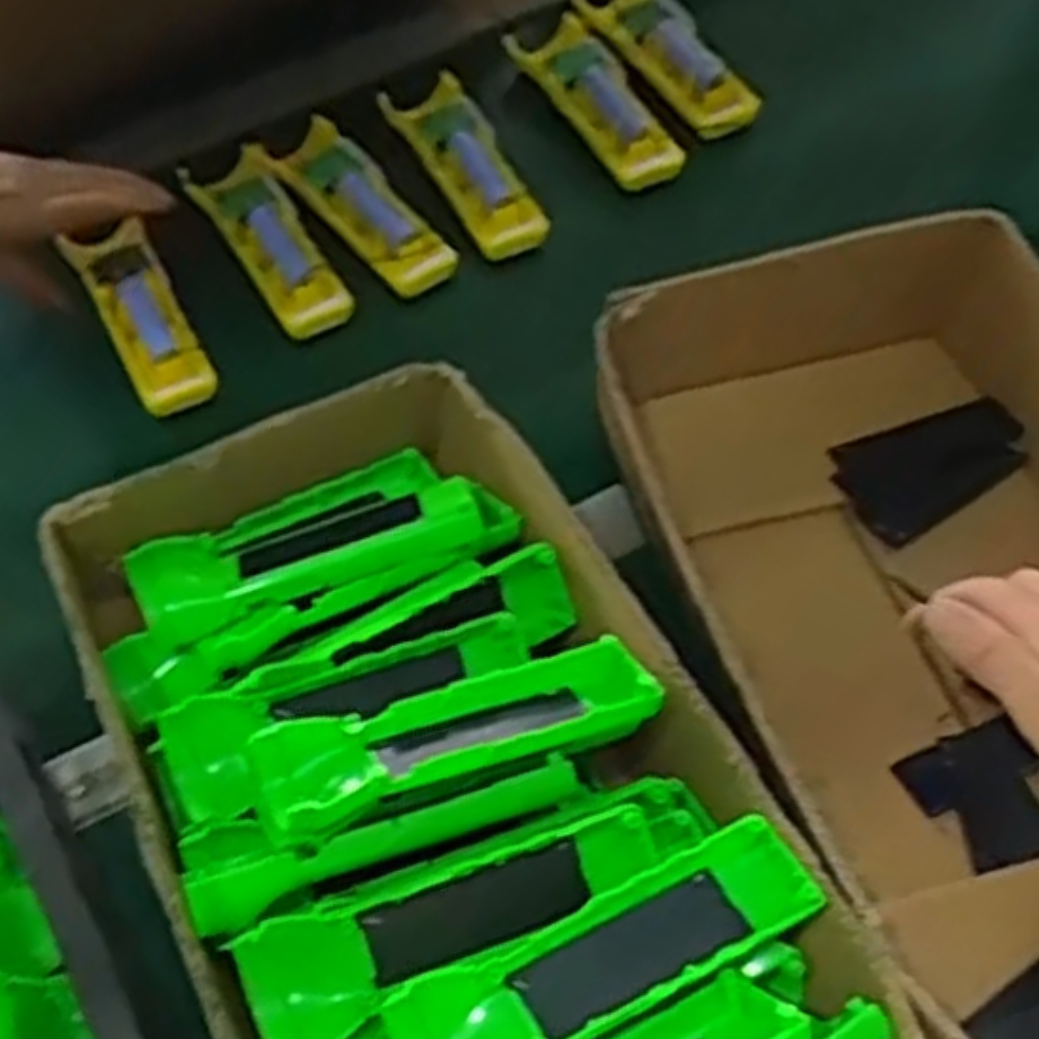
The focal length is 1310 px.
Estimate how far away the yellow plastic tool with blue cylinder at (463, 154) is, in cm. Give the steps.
Endpoints: (422, 99), (531, 253)
Real span: about 11.8 cm
Span in pixels = sqrt((531 - 422)^2 + (253 - 99)^2) = 189 px
Depth = focal length * real span / span in pixels = 1310 * 11.8 / 189 = 81.8 cm
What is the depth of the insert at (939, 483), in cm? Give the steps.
Endpoints: (847, 508), (1007, 409)
Real span: about 9.6 cm
Span in pixels = sqrt((1007 - 847)^2 + (508 - 409)^2) = 188 px
Depth = focal length * real span / span in pixels = 1310 * 9.6 / 188 = 66.9 cm
